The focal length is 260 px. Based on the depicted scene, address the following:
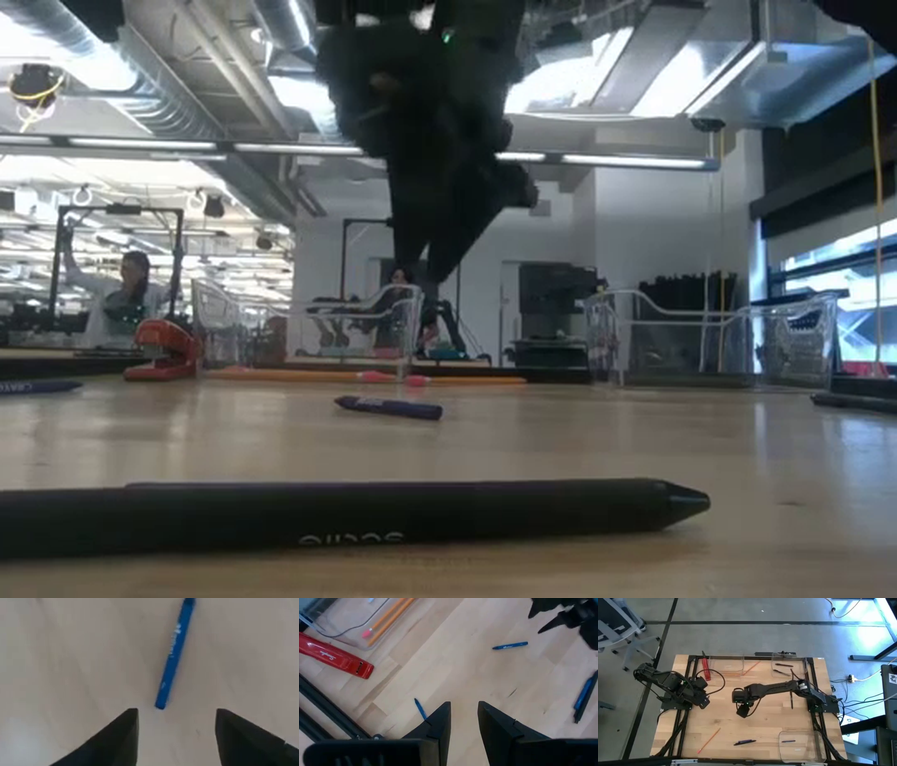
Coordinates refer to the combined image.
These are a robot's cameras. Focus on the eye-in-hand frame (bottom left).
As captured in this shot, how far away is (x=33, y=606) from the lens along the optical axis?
195mm

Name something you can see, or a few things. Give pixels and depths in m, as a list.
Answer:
- blue crayon (176, 649): 0.183 m

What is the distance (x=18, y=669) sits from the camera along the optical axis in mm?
210

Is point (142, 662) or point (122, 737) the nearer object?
point (122, 737)

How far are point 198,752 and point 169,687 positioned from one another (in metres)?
0.056

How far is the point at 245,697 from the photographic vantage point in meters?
0.185

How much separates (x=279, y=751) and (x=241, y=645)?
0.120 meters

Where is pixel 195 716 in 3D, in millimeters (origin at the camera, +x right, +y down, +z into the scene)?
(34, 26, 194)

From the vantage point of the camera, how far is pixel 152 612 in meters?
0.182

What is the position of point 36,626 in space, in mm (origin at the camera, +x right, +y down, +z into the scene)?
(-86, -42, 199)

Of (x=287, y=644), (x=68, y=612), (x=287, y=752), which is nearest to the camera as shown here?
(x=287, y=752)

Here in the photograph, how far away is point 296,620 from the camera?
16.8cm

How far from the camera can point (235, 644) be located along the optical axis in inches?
6.98

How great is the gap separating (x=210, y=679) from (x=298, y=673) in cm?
5.9

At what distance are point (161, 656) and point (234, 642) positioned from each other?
51 mm

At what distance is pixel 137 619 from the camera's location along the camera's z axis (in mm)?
185

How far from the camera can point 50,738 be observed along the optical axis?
0.719 ft

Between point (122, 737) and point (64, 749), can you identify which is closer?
point (122, 737)
